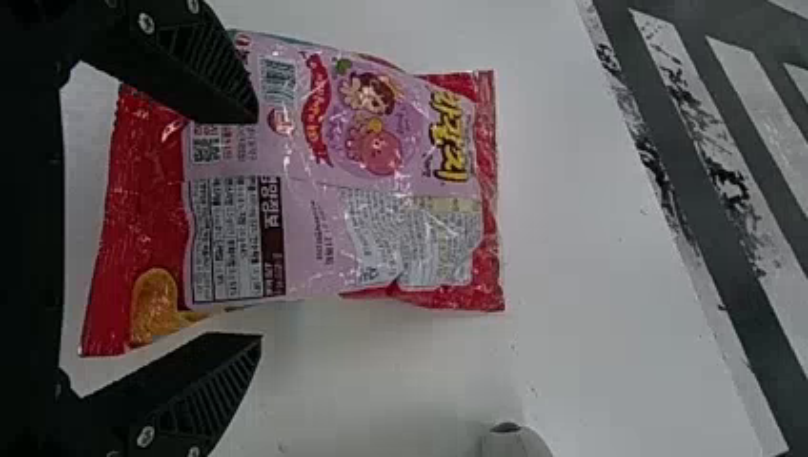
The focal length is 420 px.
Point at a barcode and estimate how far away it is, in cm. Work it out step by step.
Location: (279, 80)
Endpoints: (261, 82), (295, 80)
Span in pixels = √((295 - 261)² + (82 - 80)²) = 34 px
Actual span ≈ 1.7 cm
Distance from the camera = focal length · actual span / span in pixels = 420 · 1.7 / 34 = 21.0 cm
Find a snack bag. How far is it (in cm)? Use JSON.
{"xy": [328, 200], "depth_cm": 20.7}
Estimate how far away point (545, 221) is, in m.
0.35
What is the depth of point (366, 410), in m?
0.23
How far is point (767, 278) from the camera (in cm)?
181.2
